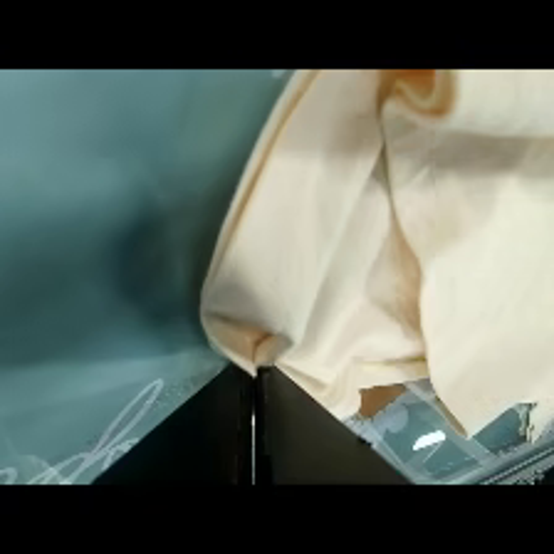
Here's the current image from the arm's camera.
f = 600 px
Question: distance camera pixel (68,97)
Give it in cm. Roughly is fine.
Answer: 8 cm

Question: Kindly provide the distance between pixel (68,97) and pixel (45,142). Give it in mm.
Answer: 7 mm

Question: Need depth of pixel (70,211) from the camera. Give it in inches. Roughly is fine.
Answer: 4 in

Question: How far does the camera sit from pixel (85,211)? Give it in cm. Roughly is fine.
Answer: 10 cm

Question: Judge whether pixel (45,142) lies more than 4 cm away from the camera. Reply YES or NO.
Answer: YES

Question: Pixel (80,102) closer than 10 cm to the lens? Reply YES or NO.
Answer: YES

